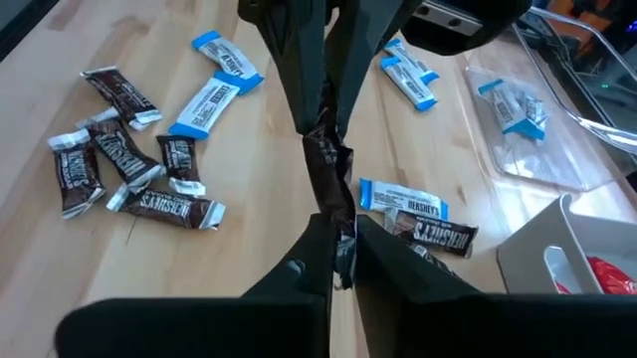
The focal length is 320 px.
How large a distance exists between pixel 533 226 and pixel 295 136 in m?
0.225

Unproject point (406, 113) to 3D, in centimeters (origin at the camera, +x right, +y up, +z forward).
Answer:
(10.9, 7.7, 39.2)

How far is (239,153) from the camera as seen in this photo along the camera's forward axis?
29.4cm

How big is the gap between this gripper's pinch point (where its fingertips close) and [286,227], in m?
0.160

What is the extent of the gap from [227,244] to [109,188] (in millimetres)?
98

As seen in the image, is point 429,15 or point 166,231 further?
point 166,231

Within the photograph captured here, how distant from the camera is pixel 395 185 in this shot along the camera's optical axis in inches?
12.07

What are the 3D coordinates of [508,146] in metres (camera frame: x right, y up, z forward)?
(0.239, 0.038, 0.401)

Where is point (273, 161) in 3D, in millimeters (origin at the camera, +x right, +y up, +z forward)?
(-40, 15, 299)

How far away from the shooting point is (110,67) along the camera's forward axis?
0.975 feet

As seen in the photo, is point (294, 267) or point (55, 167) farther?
point (55, 167)

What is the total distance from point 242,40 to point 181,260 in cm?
28.0

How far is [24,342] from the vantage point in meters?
0.181

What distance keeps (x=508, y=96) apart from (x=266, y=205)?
1.150 ft

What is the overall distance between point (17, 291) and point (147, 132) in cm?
14.2

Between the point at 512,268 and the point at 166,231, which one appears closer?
the point at 166,231

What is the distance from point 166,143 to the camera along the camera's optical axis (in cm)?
26.7

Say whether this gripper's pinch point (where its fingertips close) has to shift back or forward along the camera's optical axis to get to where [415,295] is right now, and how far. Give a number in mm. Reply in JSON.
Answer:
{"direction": "back", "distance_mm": 52}

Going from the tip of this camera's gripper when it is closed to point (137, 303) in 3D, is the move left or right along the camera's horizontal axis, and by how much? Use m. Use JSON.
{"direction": "left", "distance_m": 0.030}

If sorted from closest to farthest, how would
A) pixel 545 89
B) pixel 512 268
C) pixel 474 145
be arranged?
pixel 512 268 → pixel 474 145 → pixel 545 89

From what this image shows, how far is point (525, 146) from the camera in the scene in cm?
41.0

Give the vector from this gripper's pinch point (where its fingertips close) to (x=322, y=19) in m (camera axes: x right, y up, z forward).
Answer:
(-0.008, 0.078, 0.012)

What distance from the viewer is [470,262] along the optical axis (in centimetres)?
29.1

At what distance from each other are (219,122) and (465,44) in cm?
21.9

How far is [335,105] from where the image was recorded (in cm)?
12.1

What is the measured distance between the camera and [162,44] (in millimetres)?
352

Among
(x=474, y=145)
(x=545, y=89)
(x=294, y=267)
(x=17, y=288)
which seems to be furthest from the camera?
(x=545, y=89)
